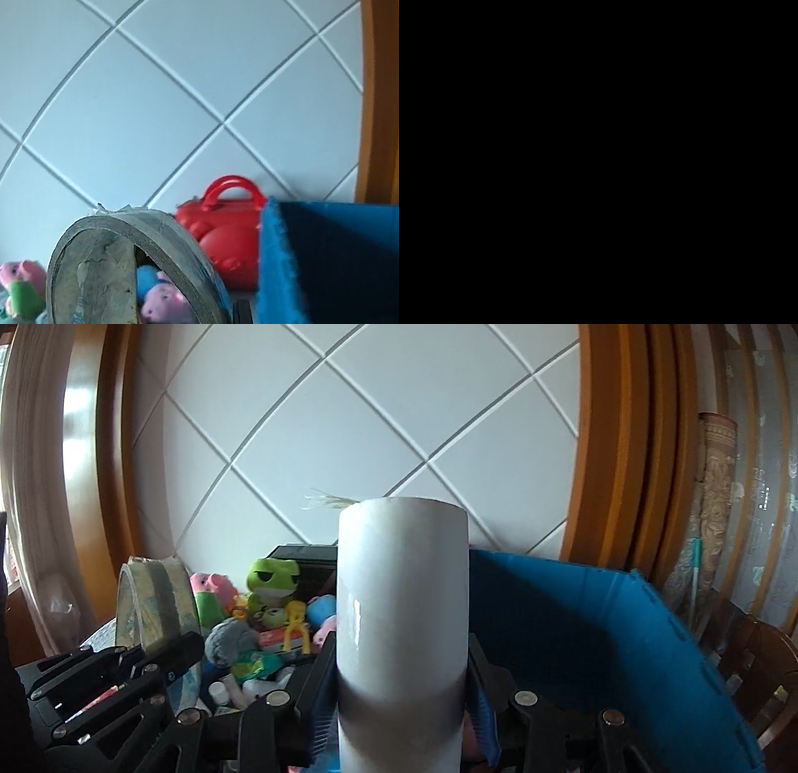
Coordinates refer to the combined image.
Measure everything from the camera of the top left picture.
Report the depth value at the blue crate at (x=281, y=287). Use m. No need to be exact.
0.29 m
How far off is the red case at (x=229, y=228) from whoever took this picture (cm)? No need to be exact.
69 cm
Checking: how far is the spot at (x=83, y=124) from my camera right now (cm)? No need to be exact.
79 cm
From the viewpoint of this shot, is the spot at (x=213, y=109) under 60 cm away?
no
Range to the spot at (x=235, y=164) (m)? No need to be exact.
0.87 m
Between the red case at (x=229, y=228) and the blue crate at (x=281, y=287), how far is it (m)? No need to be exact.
0.41 m
